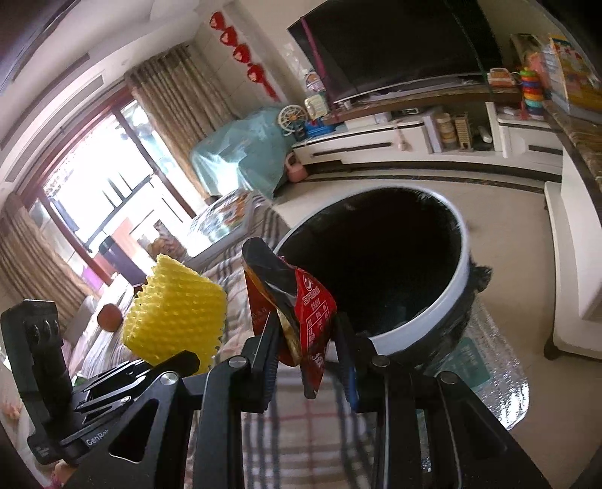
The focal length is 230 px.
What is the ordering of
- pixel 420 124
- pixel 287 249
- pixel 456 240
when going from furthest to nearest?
pixel 420 124, pixel 287 249, pixel 456 240

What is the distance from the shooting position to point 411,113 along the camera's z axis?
1.04m

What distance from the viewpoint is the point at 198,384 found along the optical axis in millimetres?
69

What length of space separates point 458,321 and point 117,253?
765 millimetres

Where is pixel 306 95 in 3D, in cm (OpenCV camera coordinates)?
(0.0, -145.7, 169.9)

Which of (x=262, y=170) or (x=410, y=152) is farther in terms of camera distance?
(x=262, y=170)

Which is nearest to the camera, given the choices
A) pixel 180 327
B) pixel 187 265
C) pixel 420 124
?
pixel 180 327

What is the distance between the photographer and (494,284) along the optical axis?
549 millimetres

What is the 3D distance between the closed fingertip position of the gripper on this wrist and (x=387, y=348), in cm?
5.7

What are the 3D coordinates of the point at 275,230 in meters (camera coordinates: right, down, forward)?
(-0.052, -0.049, 0.396)

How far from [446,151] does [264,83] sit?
67.63 inches

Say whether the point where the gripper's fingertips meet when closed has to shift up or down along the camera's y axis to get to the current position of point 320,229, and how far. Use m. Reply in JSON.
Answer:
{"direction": "up", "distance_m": 0.073}

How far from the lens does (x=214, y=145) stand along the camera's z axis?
6.542 feet

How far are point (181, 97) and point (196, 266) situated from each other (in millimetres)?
2680

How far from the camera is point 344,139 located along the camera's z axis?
140.2 cm

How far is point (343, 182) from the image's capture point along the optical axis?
61.22 inches

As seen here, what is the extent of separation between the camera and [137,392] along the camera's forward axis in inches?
3.71

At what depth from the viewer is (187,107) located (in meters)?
2.00

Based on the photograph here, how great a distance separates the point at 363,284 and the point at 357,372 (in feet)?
0.78

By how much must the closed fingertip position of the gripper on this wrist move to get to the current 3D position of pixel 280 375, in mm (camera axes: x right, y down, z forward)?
(-22, 59, 43)

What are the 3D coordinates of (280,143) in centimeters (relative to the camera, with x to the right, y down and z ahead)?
(-21.7, -97.4, 179.3)

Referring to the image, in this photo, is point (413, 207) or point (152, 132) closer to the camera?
point (413, 207)

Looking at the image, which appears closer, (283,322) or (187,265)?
(283,322)

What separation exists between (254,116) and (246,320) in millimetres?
2226

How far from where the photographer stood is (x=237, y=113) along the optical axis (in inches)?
95.37

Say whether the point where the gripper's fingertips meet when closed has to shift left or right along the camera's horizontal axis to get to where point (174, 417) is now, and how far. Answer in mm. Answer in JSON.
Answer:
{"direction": "left", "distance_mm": 42}

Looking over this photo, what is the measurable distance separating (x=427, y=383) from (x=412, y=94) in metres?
1.38
